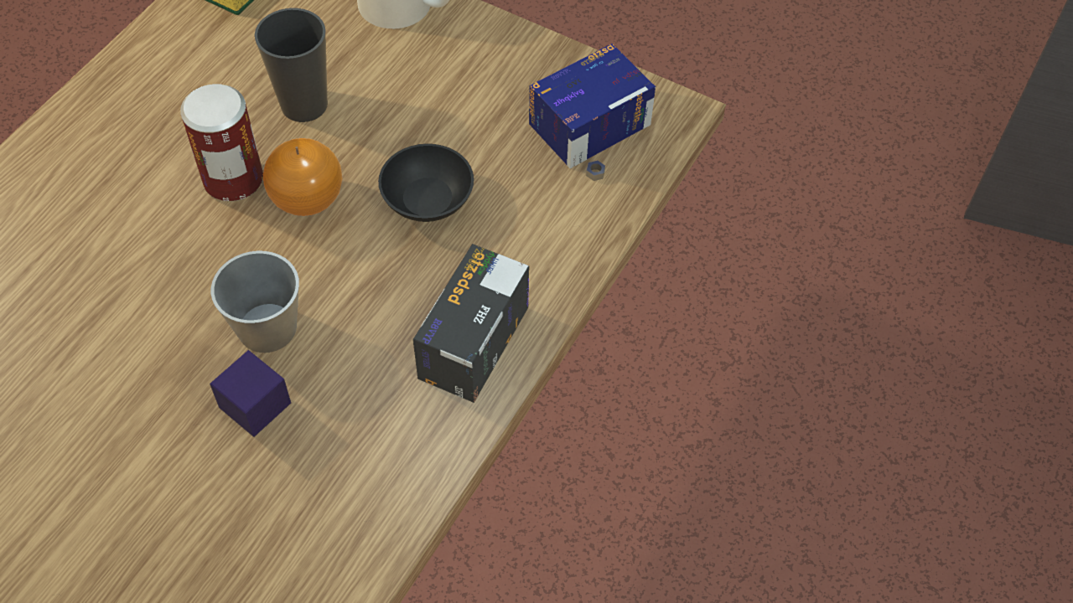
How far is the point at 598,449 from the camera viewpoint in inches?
89.61

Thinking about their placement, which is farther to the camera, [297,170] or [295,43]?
[295,43]

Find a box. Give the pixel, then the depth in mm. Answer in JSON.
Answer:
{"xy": [472, 322], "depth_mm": 1229}

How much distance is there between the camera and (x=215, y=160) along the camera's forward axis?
1339mm

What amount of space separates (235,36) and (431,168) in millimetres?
323

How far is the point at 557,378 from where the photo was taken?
92.73 inches

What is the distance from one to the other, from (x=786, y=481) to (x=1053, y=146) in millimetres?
790

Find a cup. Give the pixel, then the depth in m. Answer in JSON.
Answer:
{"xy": [258, 298], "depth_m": 1.315}

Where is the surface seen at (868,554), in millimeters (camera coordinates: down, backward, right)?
(429, -2174, 562)

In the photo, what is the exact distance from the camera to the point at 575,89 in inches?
55.64

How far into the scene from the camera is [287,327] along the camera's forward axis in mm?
1270

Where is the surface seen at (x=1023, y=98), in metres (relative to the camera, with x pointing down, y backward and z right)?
(-0.360, -2.278, 0.864)

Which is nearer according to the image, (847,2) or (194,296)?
(194,296)

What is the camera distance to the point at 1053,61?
86.36 inches

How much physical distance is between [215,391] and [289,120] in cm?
38.2

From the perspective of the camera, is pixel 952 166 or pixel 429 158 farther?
pixel 952 166

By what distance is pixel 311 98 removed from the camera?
1434 mm

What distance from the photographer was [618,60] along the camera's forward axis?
4.718 ft

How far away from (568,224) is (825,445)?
1071mm
